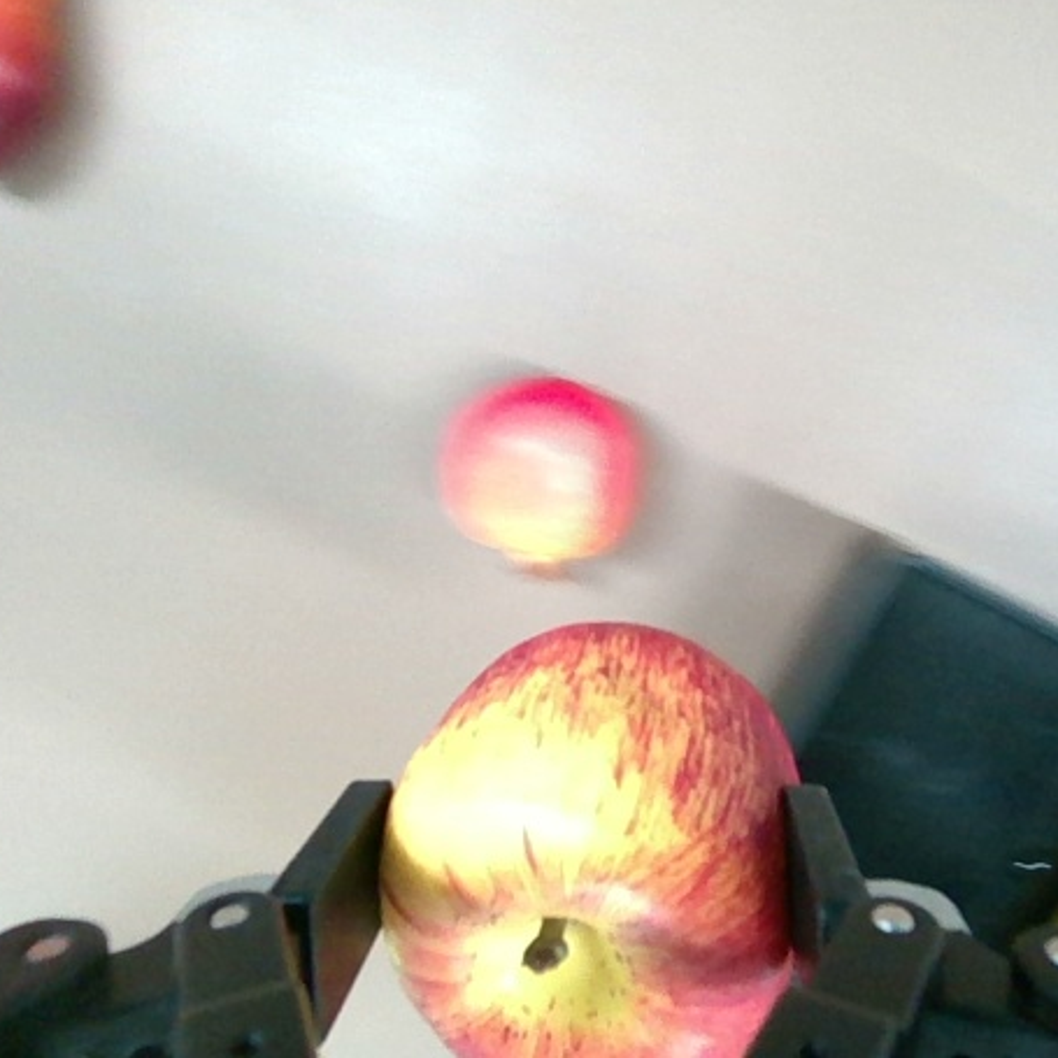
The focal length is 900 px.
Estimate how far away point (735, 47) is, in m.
0.383
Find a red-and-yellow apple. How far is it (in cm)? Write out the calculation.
Location: (591, 801)
Edge pixels: (384, 840), (784, 840)
Apparent span = 784 − 384 = 400 px
True span ≈ 6.4 cm
Distance from the camera = focal length × true span ÷ apparent span = 900 × 6.4 ÷ 400 = 14.4 cm
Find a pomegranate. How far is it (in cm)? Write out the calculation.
Location: (542, 470)
Edge pixels: (542, 377), (542, 570)
Apparent span = 570 − 377 = 193 px
True span ≈ 8.1 cm
Distance from the camera = focal length × true span ÷ apparent span = 900 × 8.1 ÷ 193 = 37.8 cm
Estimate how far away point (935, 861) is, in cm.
43.2
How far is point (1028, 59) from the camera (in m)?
0.370
